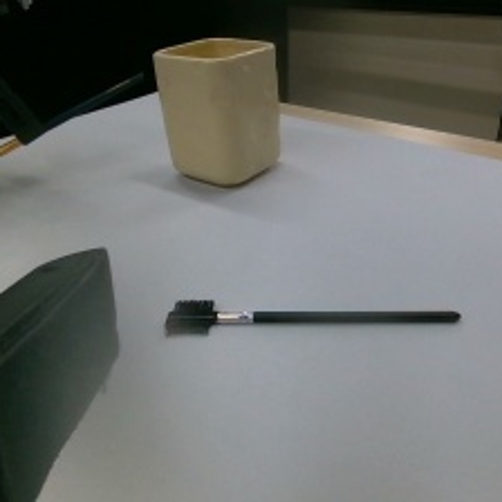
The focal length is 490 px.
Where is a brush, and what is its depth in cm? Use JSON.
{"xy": [193, 317], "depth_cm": 27.3}
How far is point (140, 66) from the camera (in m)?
1.025
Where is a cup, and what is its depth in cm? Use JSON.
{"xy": [216, 72], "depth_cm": 36.9}
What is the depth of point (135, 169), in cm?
47.2
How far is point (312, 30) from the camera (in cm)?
167.2
